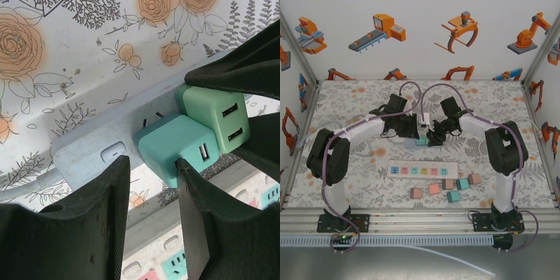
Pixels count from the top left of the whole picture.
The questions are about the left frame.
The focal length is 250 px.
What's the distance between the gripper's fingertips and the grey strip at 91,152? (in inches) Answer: It's 1.8 in.
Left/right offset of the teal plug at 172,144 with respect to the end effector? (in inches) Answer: Roughly 0.5 in to the right for the teal plug at 172,144.
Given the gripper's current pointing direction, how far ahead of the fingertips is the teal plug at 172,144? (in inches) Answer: Estimated 0.4 in.
